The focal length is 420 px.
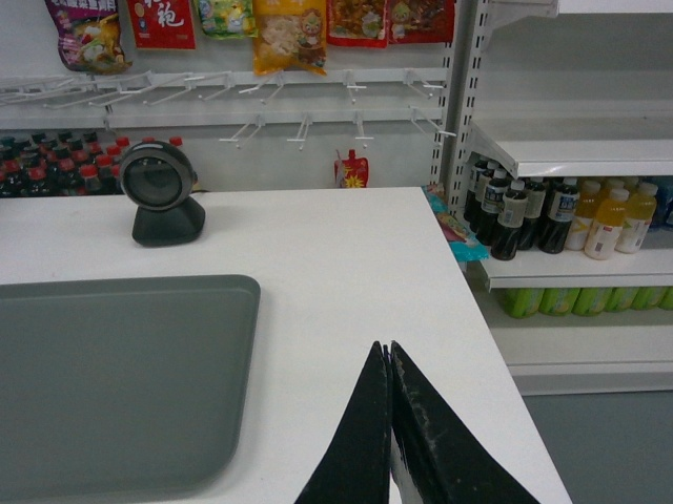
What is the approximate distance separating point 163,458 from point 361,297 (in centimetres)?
25.6

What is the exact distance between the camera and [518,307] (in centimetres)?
125.4

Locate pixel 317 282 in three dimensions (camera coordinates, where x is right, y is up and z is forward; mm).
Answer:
(-32, -28, 513)

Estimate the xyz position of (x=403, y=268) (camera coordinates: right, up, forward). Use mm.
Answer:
(76, -11, 541)

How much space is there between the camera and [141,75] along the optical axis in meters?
1.035

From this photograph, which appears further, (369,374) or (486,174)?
(486,174)

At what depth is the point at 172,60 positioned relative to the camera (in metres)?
1.033

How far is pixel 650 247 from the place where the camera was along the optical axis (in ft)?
3.750

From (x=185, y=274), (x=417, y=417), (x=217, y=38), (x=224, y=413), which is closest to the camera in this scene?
(x=417, y=417)

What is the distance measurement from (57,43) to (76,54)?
77 millimetres

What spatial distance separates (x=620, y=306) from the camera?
4.200ft

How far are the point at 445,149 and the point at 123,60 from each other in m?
0.856

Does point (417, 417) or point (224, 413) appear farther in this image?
point (224, 413)

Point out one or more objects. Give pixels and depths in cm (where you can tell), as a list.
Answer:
- silver tray [117,379]: 38.4 cm
- white shelf [568,147]

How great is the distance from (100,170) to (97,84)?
27.5cm

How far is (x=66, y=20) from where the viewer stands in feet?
3.097

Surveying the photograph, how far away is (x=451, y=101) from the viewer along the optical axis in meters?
1.154

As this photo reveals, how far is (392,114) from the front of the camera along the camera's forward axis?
1.132m
